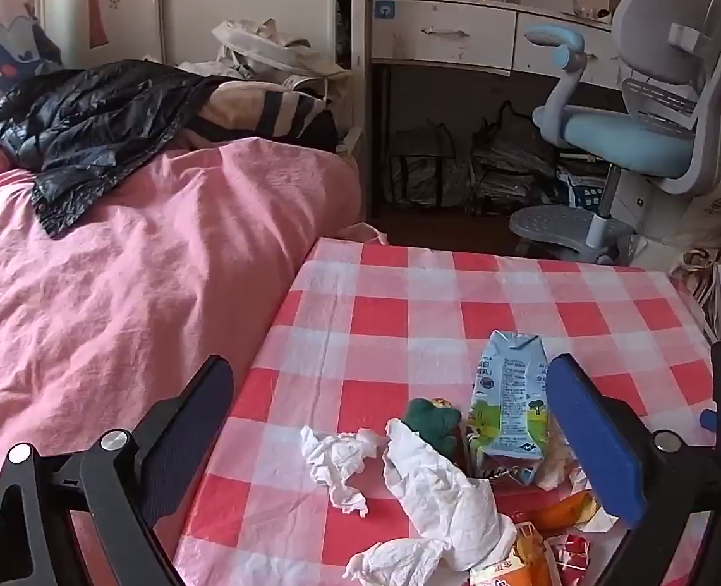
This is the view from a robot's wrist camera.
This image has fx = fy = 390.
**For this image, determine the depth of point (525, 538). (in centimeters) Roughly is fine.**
19 centimetres

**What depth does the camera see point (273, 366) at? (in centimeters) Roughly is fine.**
34 centimetres

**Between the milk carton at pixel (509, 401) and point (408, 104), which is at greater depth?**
Point (408, 104)

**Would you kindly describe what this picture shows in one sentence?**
A gripper's two jaws reach over a table with a red and white checked cloth holding used tissues, a drink carton and wrappers, with a pink-covered bed on the left and a desk and blue-grey chair behind.

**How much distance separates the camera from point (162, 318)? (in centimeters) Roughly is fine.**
31 centimetres

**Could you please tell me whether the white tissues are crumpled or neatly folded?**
The white tissues are crumpled.

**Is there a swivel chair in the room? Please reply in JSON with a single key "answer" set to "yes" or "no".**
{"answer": "yes"}

